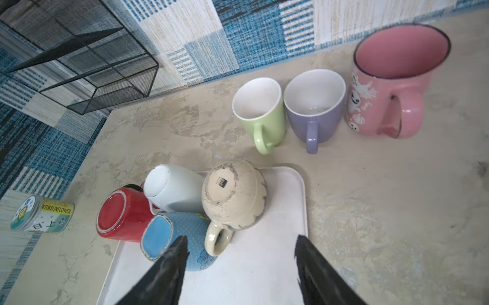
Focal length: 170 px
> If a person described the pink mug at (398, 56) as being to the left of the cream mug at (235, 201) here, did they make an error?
yes
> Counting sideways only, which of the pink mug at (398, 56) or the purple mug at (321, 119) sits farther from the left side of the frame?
the pink mug
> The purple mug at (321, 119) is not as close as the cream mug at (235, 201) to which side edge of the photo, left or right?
left
